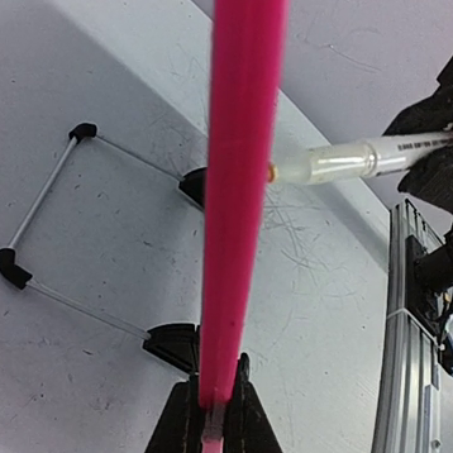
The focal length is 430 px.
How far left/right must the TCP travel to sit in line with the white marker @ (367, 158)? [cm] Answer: My estimate is 3.7 centimeters to the right.
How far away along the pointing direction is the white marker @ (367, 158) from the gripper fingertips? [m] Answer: It's 0.032 meters.
